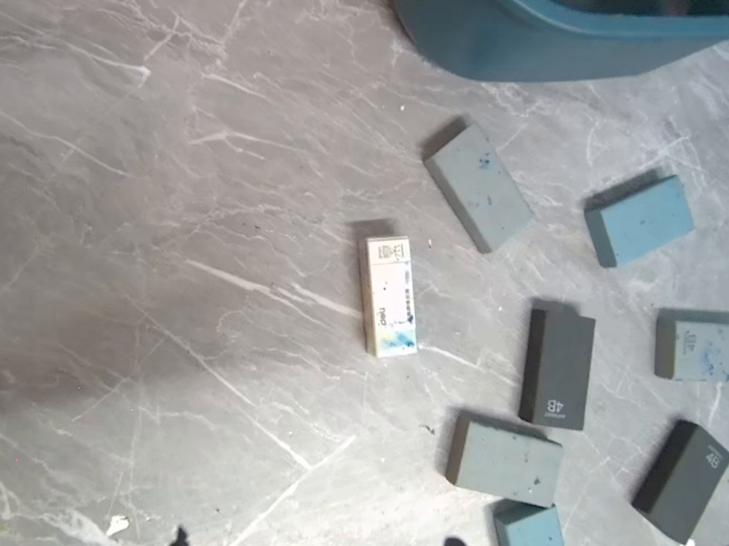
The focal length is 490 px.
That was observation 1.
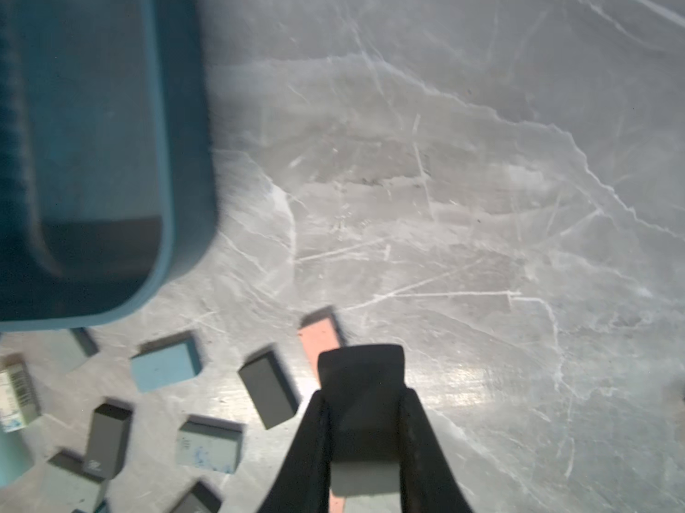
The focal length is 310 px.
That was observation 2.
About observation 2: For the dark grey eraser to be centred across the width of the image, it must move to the right.
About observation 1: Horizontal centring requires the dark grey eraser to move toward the left.
